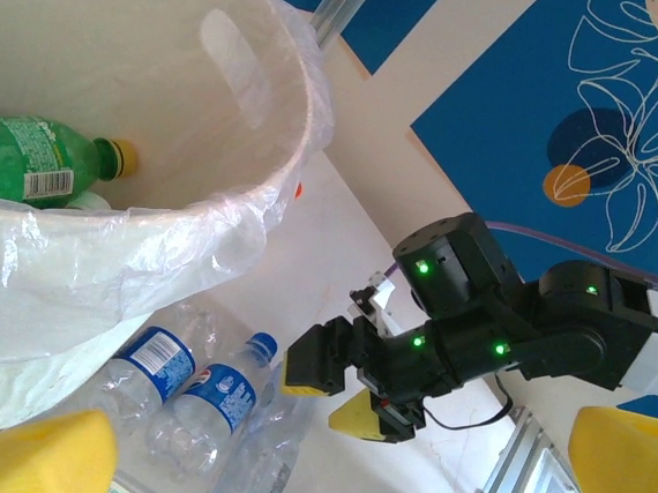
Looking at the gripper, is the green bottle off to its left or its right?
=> left
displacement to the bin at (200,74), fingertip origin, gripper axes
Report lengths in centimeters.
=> 9.2 left, 5.5 up, 25.5 forward
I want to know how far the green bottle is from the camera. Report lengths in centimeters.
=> 26.9
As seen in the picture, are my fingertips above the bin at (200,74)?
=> no
